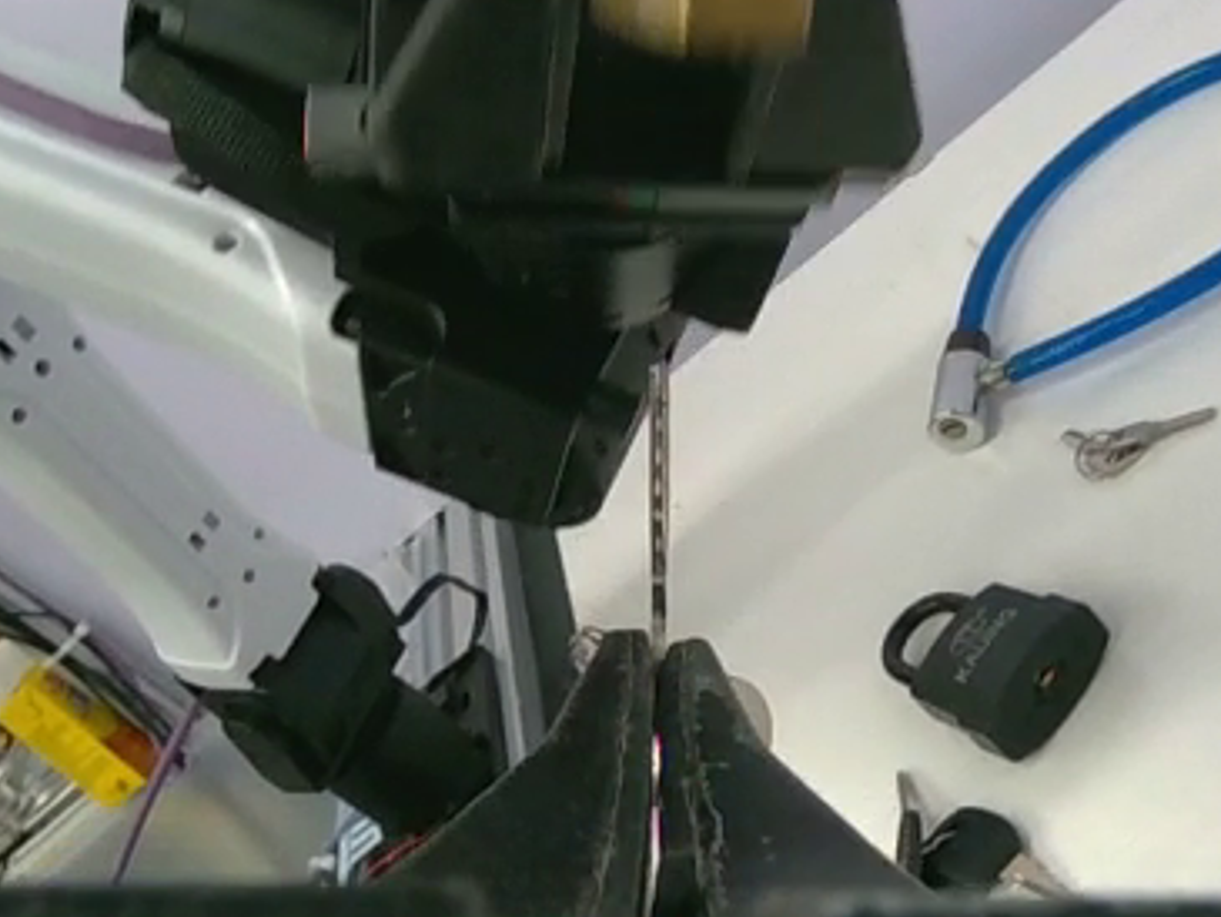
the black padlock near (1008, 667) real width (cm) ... 5
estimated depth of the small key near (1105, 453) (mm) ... 503
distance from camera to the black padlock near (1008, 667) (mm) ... 427
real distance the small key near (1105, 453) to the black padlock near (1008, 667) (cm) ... 12
